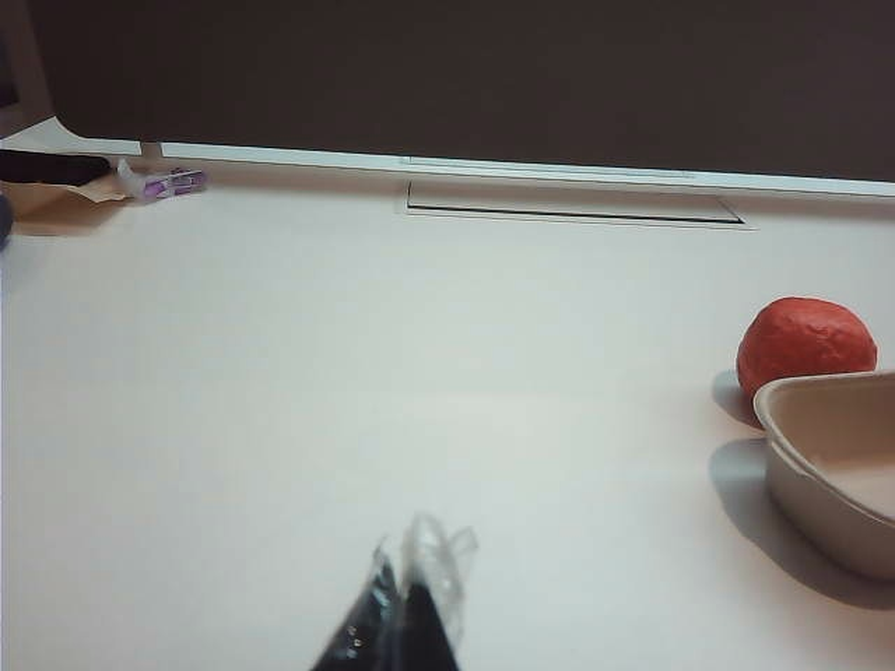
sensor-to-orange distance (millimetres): 360
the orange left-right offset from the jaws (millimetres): right 203
